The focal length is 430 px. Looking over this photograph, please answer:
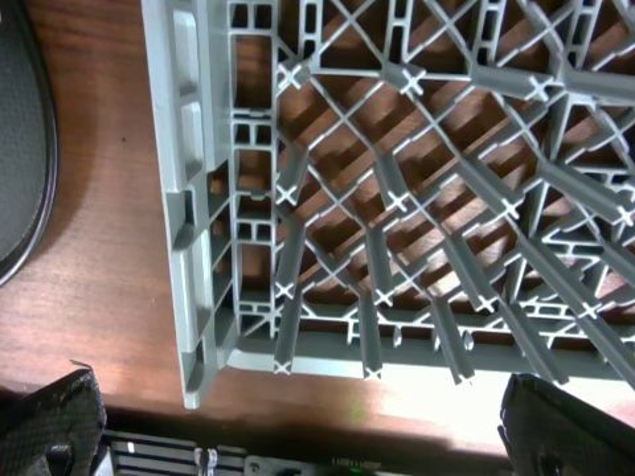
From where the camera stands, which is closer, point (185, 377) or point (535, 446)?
point (535, 446)

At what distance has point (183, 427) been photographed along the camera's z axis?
0.410 metres

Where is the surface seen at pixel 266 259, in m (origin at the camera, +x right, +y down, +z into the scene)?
(-0.039, 0.016, 0.323)

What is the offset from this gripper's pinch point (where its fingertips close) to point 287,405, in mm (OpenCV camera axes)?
(-24, 117, 294)

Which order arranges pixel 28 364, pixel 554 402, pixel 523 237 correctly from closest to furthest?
pixel 554 402 → pixel 523 237 → pixel 28 364

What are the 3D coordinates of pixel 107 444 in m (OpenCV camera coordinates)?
(-0.201, 0.198, 0.401)

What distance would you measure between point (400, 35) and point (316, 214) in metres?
0.124

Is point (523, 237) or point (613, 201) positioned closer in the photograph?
point (613, 201)

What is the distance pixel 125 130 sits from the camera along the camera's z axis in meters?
0.292

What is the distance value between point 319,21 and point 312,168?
0.089m

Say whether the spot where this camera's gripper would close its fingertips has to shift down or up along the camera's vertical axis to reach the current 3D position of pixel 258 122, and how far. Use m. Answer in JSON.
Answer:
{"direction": "up", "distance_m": 0.108}

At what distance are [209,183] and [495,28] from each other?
188 millimetres

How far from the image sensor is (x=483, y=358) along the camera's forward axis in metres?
0.336

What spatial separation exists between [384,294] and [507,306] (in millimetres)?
136

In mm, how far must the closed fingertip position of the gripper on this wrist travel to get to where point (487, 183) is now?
182

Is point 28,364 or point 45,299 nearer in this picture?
point 45,299

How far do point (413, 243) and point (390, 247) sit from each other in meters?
0.016

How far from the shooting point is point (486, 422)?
15.15 inches

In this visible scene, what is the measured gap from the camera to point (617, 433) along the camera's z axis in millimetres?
67

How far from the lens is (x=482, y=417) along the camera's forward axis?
0.382 metres

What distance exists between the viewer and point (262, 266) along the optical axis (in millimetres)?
325

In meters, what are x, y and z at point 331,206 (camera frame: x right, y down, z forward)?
(0.009, -0.021, 0.298)

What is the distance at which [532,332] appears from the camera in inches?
11.51

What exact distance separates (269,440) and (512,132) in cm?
34.0

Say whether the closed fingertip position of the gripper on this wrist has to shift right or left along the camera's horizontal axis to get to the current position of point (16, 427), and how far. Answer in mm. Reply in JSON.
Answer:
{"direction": "left", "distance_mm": 44}

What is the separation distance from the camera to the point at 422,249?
319 mm

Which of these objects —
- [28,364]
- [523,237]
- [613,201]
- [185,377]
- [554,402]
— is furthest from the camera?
[28,364]
